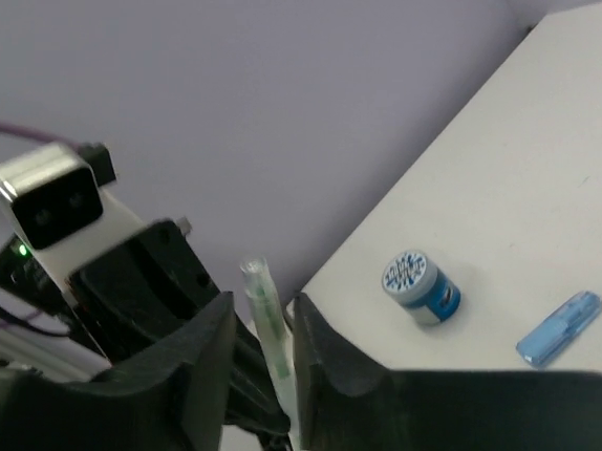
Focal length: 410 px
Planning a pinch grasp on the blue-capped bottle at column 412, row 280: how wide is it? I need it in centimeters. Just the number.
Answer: 5.9
